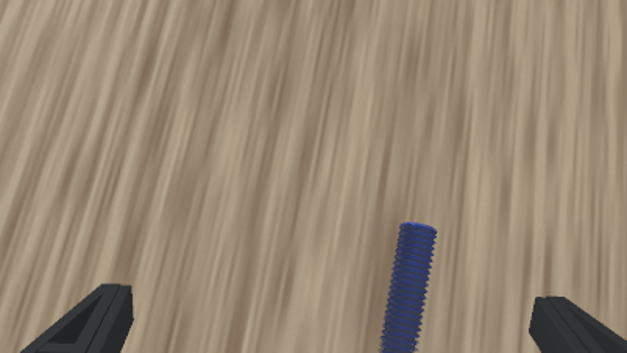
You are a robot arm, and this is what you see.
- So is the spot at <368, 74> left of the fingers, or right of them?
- Right.
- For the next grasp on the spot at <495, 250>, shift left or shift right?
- Right.
